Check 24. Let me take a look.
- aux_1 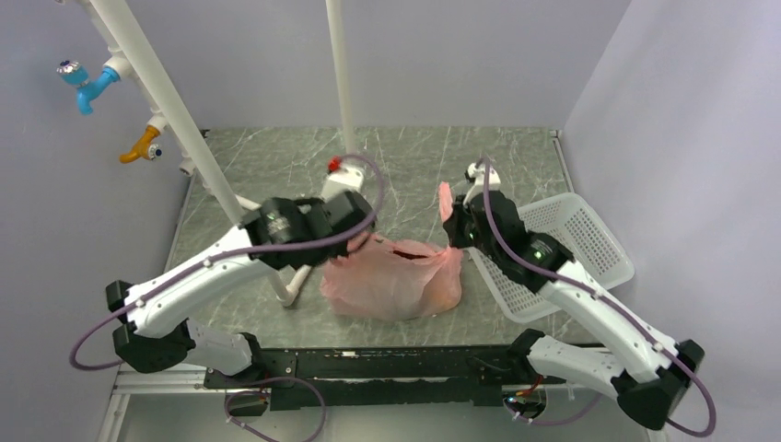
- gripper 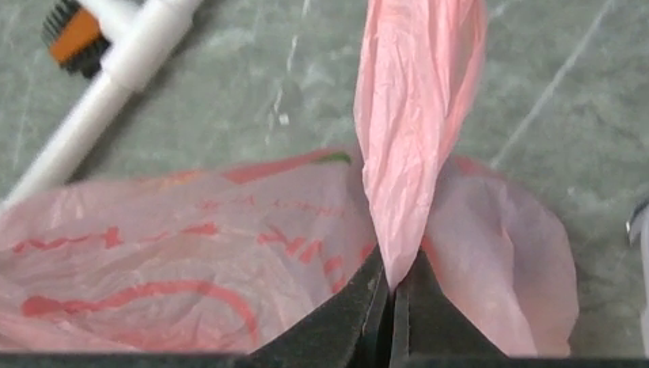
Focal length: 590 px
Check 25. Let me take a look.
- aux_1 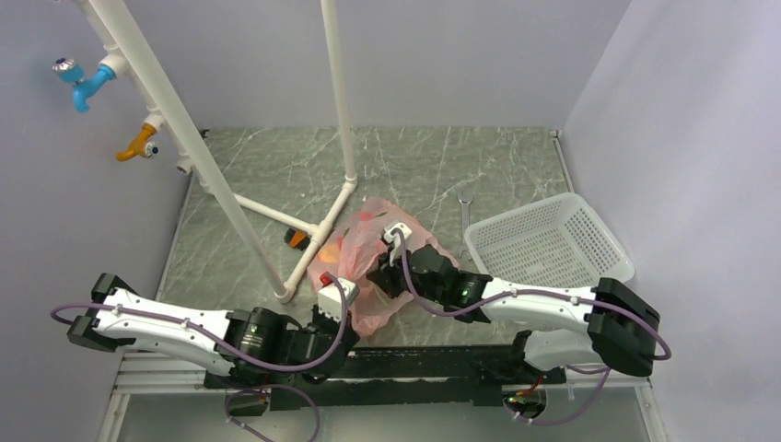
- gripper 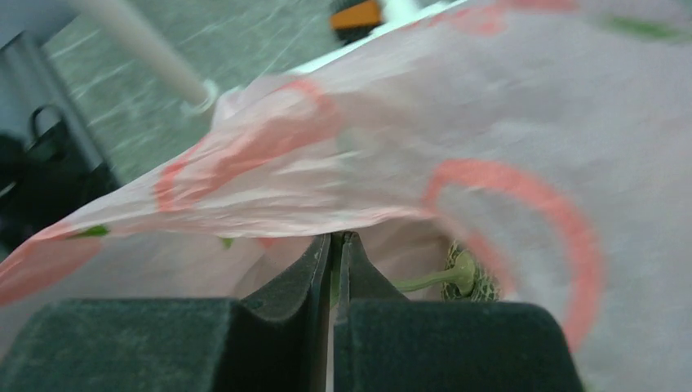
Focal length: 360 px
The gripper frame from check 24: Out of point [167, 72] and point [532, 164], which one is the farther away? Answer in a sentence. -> Of point [167, 72] and point [532, 164], the one sitting further away is point [167, 72].
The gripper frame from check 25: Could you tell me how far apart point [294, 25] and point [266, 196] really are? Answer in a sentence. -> Point [294, 25] and point [266, 196] sit about 0.29 m from each other.
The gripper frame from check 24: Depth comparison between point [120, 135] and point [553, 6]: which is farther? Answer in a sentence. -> Between point [120, 135] and point [553, 6], the greater distance from the camera belongs to point [120, 135].
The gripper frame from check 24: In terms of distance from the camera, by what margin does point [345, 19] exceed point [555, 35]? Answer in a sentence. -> Taking point [555, 35] as the reference, point [345, 19] is farther away by 0.06 m.
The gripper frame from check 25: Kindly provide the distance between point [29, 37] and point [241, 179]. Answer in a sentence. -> The estimated distance from point [241, 179] to point [29, 37] is 0.55 m.
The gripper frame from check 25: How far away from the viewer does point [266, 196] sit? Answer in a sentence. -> The range from the camera to point [266, 196] is 0.14 m.
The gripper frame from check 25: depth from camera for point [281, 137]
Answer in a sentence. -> From the look of it, point [281, 137] is 0.14 m from the camera.
